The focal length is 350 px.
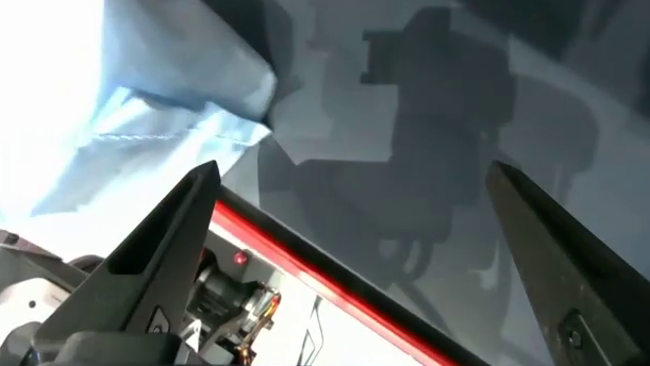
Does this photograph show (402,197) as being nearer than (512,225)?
No

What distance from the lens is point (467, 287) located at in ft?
0.538

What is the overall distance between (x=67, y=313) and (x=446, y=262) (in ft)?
0.477

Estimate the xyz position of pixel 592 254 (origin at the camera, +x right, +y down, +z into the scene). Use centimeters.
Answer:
(6.4, 1.7, 8.4)

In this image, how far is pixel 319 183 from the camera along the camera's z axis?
0.170 m

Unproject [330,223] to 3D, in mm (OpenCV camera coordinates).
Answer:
(2, 20, 170)

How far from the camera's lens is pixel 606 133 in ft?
0.513

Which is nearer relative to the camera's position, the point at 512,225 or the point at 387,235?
the point at 512,225

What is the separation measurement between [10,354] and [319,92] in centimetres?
34.7

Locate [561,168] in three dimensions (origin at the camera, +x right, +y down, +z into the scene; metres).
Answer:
(0.107, -0.007, 0.159)

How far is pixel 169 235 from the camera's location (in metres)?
0.087

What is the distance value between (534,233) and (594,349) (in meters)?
0.031

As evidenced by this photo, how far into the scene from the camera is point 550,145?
0.522 ft

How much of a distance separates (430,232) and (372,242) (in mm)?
27

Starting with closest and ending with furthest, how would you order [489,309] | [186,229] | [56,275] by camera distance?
1. [186,229]
2. [489,309]
3. [56,275]

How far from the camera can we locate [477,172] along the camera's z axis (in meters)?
0.163

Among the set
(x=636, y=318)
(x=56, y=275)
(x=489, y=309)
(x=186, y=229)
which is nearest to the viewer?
(x=636, y=318)

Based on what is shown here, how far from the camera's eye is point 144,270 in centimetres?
8.2

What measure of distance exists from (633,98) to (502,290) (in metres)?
0.104

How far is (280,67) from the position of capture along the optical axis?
16.9 cm

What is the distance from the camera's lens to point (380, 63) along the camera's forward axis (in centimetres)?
16.5

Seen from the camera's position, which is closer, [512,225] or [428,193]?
[512,225]

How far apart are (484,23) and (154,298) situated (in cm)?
17.1
